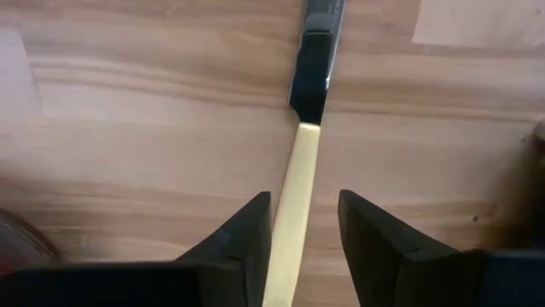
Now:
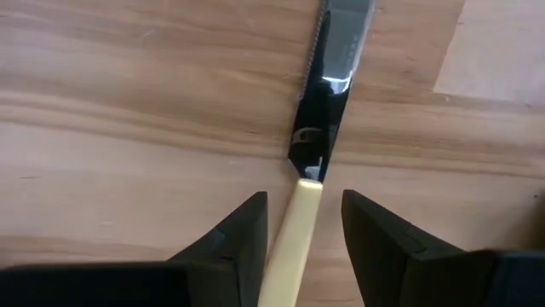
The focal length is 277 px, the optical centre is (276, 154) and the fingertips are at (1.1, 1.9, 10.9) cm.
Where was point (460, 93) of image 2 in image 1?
[436, 42]
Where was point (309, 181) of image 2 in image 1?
[308, 125]
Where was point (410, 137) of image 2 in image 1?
[396, 85]
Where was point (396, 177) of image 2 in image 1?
[386, 123]
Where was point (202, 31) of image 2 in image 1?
[217, 1]
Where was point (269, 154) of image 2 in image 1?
[274, 104]
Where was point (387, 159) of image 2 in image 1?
[376, 106]
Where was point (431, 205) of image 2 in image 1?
[422, 150]
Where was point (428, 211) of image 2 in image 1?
[421, 156]
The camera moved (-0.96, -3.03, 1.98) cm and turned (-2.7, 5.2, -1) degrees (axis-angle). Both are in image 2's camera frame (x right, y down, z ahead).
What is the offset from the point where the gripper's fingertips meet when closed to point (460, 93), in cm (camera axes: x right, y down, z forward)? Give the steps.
In image 1: (436, 42)
Lens distortion: small
With the camera's turn undone = (436, 42) rotated by (2.7, -5.2, 1) degrees = (409, 35)
Parallax in y = 35 − 93 = -58 px
Pixels from centre = 35 − 154 = -119 px
Depth = (focal length × move down − pixels from centre × move ahead) ÷ parallax = (277 × (-3.03) − (-119) × 1.98) ÷ (-58) = (-839.31 − (-235.62)) ÷ (-58) = -603.69 ÷ (-58) = 10.4 cm
Right of the camera = (x − centre x) × depth ÷ focal length = (460 − 276) × 10.4 ÷ 277 = 6.9 cm
Down from the camera = (y − centre y) × depth ÷ focal length = (93 − 154) × 10.4 ÷ 277 = -2.3 cm
From the fingertips = (right, down, depth) − fingertips = (6.9, -2.3, 10.4) − (1.1, 1.9, 10.9) = (5.8, -4.2, -0.5) cm
Between the fingers? no
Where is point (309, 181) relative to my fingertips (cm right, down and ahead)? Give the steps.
In image 1: (308, 125)
Lens distortion: small
With the camera's turn undone = (308, 125) rotated by (2.7, -5.2, 1) degrees = (283, 112)
Parallax in y = 112 − 181 = -69 px
Pixels from centre = 112 − 154 = -42 px
Depth = (focal length × move down − pixels from centre × move ahead) ÷ parallax = (277 × (-3.03) − (-42) × 1.98) ÷ (-69) = (-839.31 − (-83.16)) ÷ (-69) = -756.15 ÷ (-69) = 11.0 cm
Right of the camera = (x − centre x) × depth ÷ focal length = (309 − 276) × 11.0 ÷ 277 = 1.3 cm
Down from the camera = (y − centre y) × depth ÷ focal length = (181 − 154) × 11.0 ÷ 277 = 1.1 cm
From the fingertips = (right, down, depth) − fingertips = (1.3, 1.1, 11.0) − (1.1, 1.9, 10.9) = (0.2, -0.8, 0.1) cm
Between the fingers? yes
